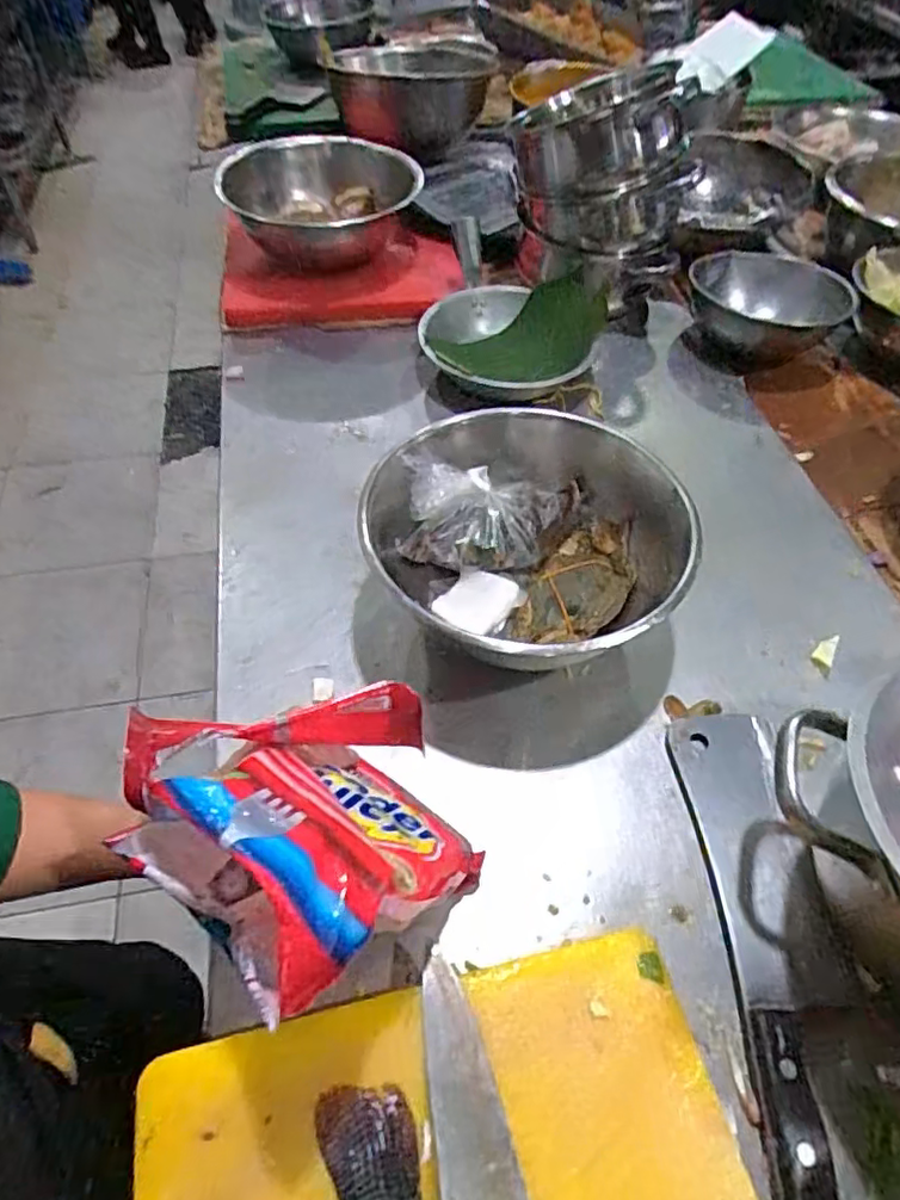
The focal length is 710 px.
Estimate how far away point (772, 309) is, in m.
0.826
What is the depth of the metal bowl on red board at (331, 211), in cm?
86.0
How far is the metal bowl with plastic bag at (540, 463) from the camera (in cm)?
57.3
